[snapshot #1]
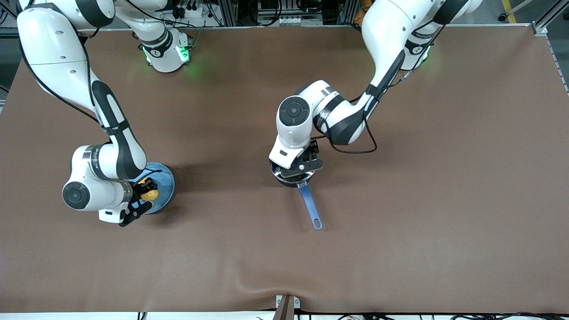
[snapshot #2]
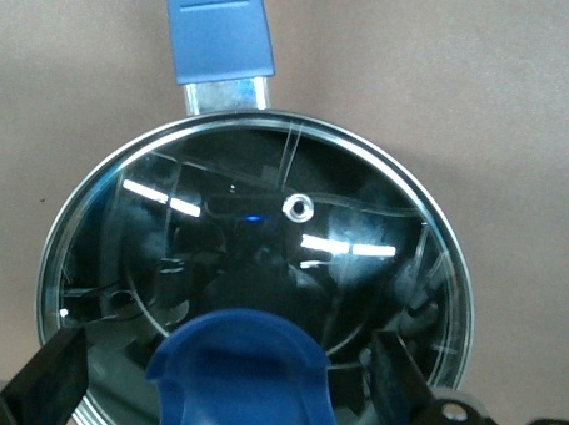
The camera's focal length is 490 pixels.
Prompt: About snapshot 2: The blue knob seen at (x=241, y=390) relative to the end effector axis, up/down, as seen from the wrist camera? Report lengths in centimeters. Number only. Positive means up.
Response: -0.3

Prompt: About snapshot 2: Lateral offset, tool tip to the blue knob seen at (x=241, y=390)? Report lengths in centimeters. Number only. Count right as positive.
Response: +0.4

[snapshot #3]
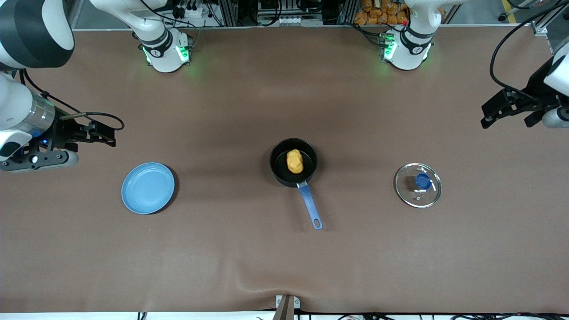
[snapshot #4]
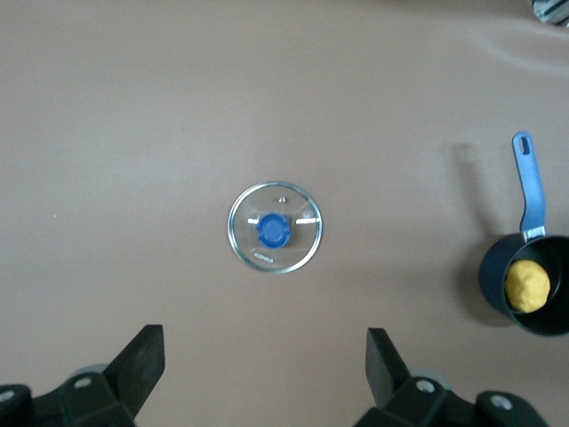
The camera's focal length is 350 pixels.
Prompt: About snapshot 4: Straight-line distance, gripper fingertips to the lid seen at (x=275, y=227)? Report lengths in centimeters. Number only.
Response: 42.3

